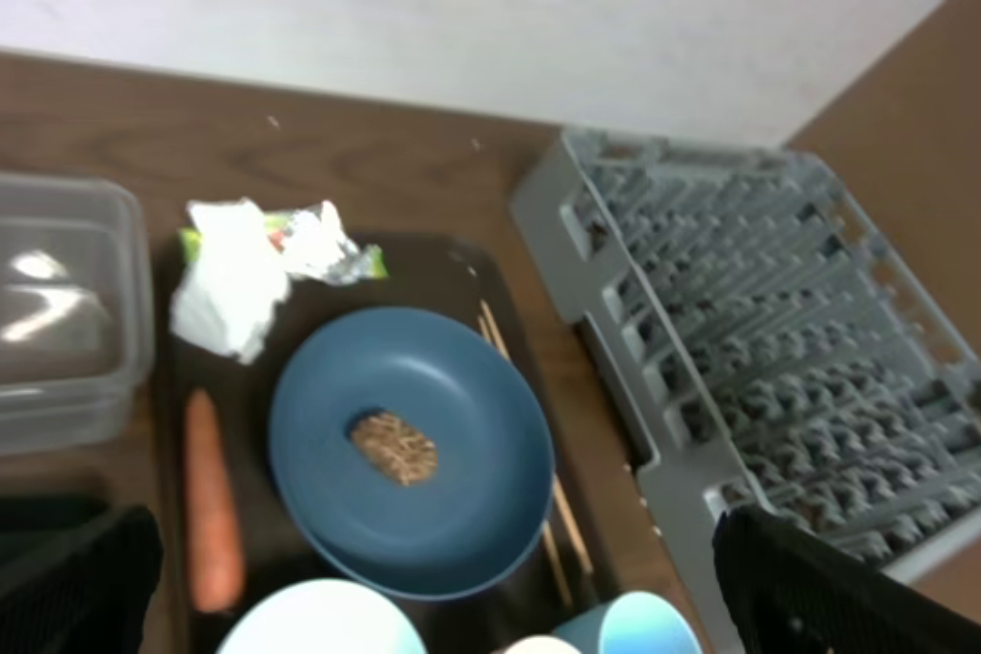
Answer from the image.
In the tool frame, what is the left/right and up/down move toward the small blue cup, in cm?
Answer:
12.6 cm right / 26.4 cm down
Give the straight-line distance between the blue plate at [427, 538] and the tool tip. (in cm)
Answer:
33.4 cm
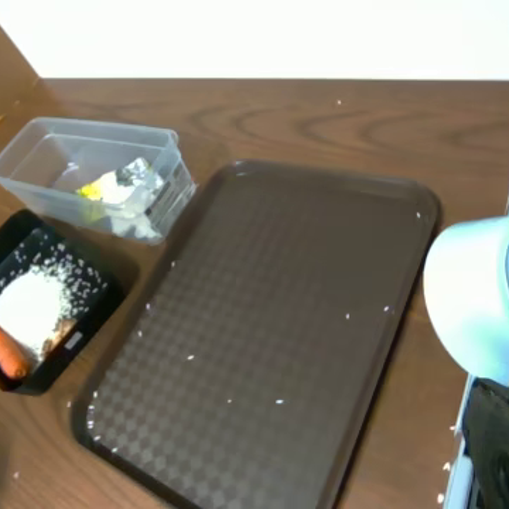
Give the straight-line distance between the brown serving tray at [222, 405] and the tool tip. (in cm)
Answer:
38.6 cm
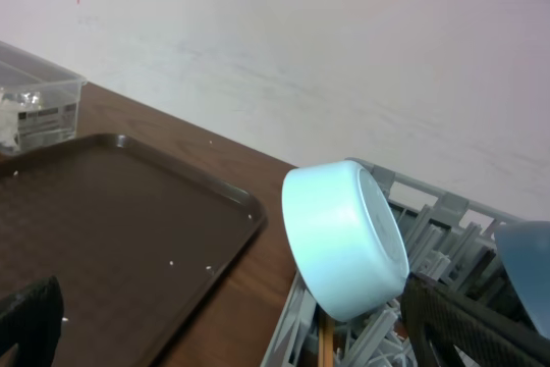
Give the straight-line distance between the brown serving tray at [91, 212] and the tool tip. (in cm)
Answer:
32.5 cm
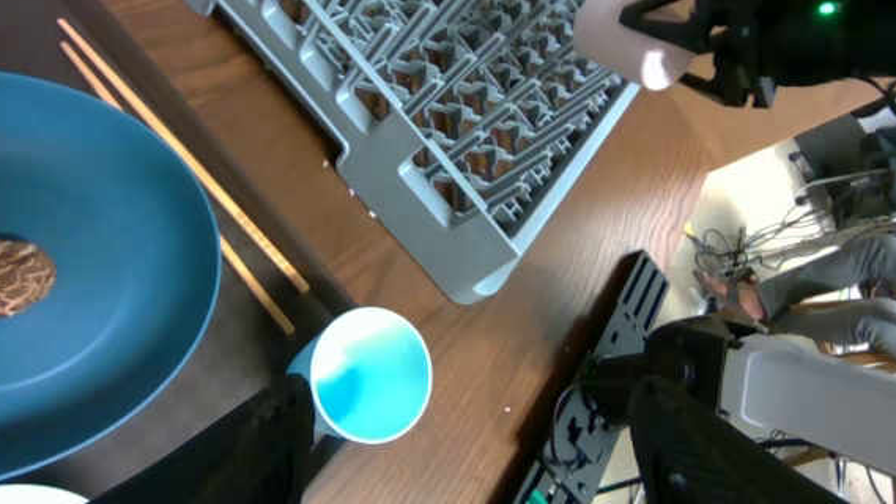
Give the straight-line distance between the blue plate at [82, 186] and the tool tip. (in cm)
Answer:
32.3 cm
